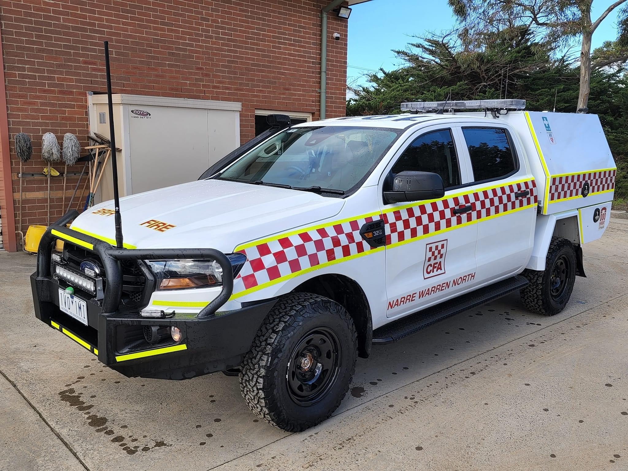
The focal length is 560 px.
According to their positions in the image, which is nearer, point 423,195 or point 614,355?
point 423,195

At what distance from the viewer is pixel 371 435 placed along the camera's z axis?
312 cm

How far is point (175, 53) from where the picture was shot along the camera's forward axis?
8102 mm

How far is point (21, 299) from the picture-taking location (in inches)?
207

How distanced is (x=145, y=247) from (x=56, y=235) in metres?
0.87

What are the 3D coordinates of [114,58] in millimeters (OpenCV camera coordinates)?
(-2702, -2400, 7527)

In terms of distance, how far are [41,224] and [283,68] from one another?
455 centimetres

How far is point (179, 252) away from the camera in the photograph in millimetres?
2623

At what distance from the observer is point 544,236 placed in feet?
16.0

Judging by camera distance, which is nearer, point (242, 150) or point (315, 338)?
point (315, 338)

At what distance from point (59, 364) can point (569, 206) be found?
4.47 meters

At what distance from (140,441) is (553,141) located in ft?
13.6

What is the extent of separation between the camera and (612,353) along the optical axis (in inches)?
172

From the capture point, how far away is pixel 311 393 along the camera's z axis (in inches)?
124

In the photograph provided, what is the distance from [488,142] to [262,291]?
8.38 feet

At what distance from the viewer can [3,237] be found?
7098 millimetres

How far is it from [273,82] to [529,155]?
17.8ft

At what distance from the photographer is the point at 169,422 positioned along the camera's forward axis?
10.6ft

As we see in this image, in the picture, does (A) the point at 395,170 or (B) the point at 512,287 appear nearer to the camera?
(A) the point at 395,170

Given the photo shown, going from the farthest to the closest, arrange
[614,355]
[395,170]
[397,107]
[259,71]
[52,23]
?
[397,107] → [259,71] → [52,23] → [614,355] → [395,170]

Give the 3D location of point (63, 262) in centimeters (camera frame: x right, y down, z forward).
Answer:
(-146, 16, 325)

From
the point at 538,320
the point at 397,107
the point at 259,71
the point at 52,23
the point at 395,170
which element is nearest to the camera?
the point at 395,170

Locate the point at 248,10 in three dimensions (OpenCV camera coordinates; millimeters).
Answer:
(-1026, -3535, 8758)
